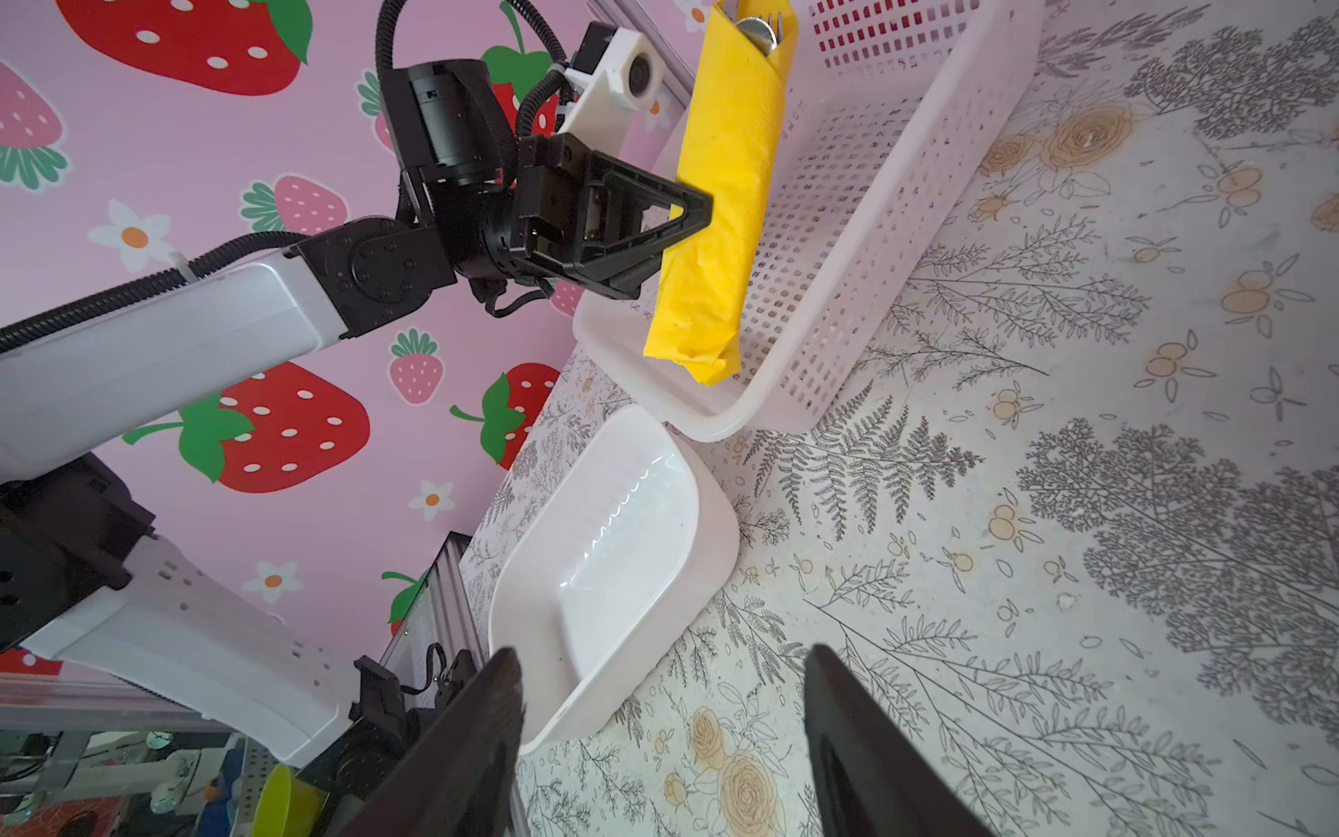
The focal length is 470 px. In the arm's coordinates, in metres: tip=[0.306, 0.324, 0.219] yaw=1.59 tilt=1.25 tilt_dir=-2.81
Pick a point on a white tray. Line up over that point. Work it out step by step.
White tray: at (621, 562)
Spot straight below the gripper: (965, 738)
Error right in the image ≈ -0.237 m
Error up in the image ≈ 0.141 m
Image right, in the arm's axes = (cos(yaw), sin(yaw)) = (cos(1.59), sin(1.59)) = (-0.019, 1.000)
Image up, in the arm's axes = (-sin(yaw), cos(yaw)) = (-1.000, -0.019)
Move = error right × image right + error up × image up = -0.237 × (-0.019, 1.000) + 0.141 × (-1.000, -0.019) = (-0.136, -0.240) m
New position = tip + move = (0.306, 0.324) + (-0.136, -0.240) = (0.170, 0.084) m
Distance to move = √((-0.136)² + (-0.240)²) = 0.276 m
Lined up before moving (within 0.02 m)? 0.276 ≥ 0.02, so no
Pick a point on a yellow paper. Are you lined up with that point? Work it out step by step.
Yellow paper: at (736, 111)
Spot straight below the gripper: (965, 738)
Error right in the image ≈ 0.032 m (measured parallel to the ground, though from here the point appears left of the landing spot)
Error up in the image ≈ 0.246 m
Image right, in the arm's axes = (cos(yaw), sin(yaw)) = (cos(1.59), sin(1.59)) = (-0.019, 1.000)
Image up, in the arm's axes = (-sin(yaw), cos(yaw)) = (-1.000, -0.019)
Move = error right × image right + error up × image up = 0.032 × (-0.019, 1.000) + 0.246 × (-1.000, -0.019) = (-0.247, 0.027) m
New position = tip + move = (0.306, 0.324) + (-0.247, 0.027) = (0.059, 0.351) m
Distance to move = √((-0.247)² + 0.027²) = 0.248 m
Lined up (within 0.02 m)? 0.248 ≥ 0.02, so no
